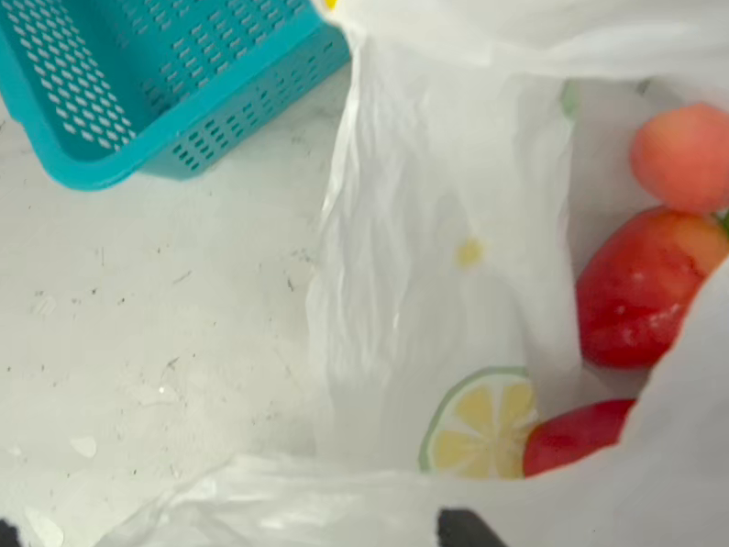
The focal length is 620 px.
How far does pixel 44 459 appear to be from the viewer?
338mm

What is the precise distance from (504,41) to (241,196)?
24.3 cm

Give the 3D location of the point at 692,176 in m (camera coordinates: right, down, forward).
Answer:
(0.126, -0.039, 0.282)

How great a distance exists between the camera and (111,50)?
386 millimetres

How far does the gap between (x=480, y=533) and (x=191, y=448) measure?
268 mm

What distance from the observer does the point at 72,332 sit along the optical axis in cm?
35.2

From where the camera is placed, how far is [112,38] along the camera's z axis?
1.281 feet

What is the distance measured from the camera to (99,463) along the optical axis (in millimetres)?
335

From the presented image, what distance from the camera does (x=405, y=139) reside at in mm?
202

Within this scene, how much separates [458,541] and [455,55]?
3.79 inches

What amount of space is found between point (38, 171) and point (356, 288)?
27.4cm

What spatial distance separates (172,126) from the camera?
0.843 feet

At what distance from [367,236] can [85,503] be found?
0.235 m

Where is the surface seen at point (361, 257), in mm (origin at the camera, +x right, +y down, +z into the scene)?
(-3, -6, 215)

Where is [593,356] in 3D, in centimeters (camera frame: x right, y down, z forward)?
(9.3, 3.1, 30.3)

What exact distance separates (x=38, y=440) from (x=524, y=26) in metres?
0.334

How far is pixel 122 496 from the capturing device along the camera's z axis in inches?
13.01

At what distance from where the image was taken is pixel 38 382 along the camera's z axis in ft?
1.140
